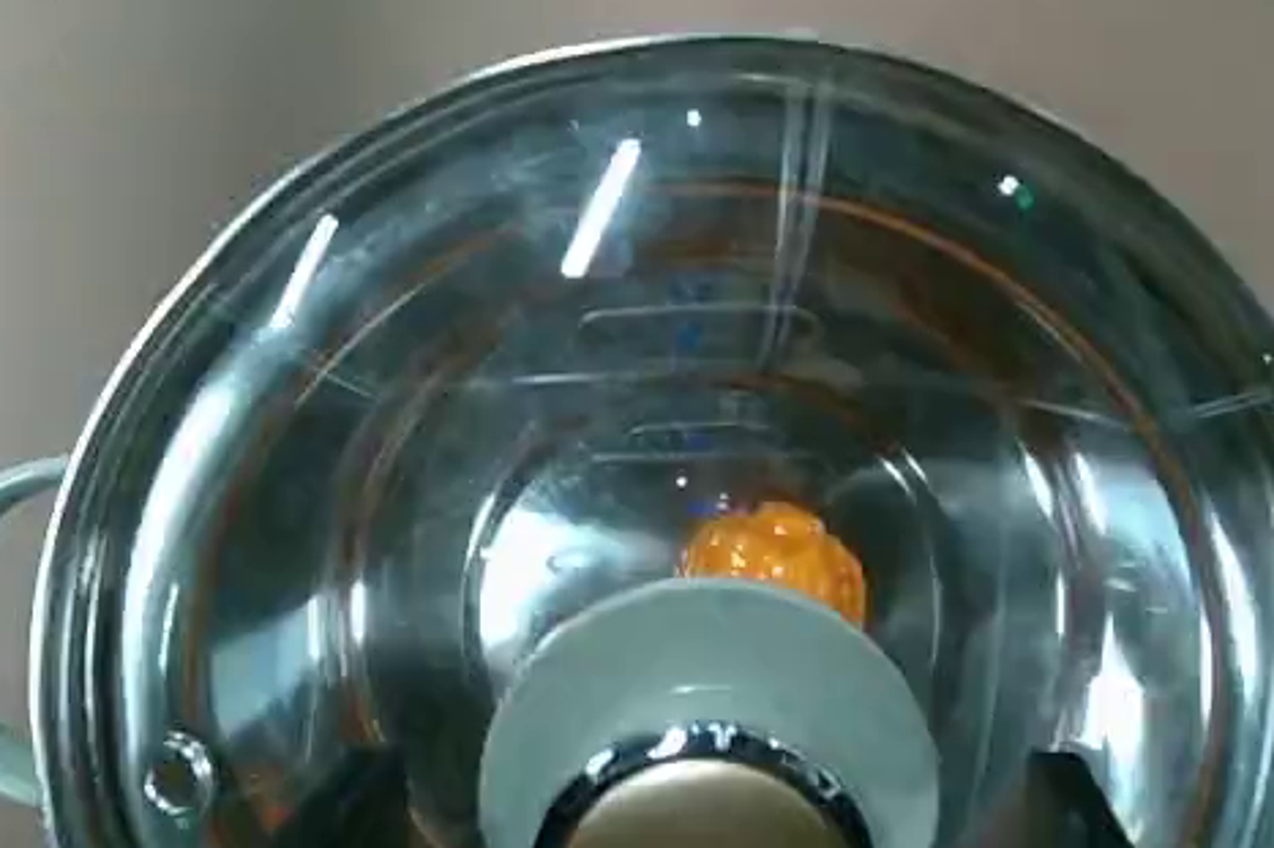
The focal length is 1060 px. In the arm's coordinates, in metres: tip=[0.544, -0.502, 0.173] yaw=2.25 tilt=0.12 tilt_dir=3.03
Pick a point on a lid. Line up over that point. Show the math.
Lid: at (615, 298)
Spot straight below the gripper: (723, 772)
Error right in the picture ≈ -0.021 m
Error up in the picture ≈ 0.075 m
Picture right, in the arm's axes = (cos(yaw), sin(yaw)) = (cos(2.25), sin(2.25)) = (-0.628, 0.778)
Picture up, in the arm's axes = (-sin(yaw), cos(yaw)) = (-0.778, -0.628)
Move = error right * picture right + error up * picture up = -0.021 * (-0.628, 0.778) + 0.075 * (-0.778, -0.628) = (-0.045, -0.063) m
Target = tip + move = (0.544, -0.502) + (-0.045, -0.063) = (0.499, -0.565) m
Length of the move = sqrt((-0.045)^2 + (-0.063)^2) = 0.077 m
Lined up before moving (within 0.02 m)? 0.077 >= 0.02, so no
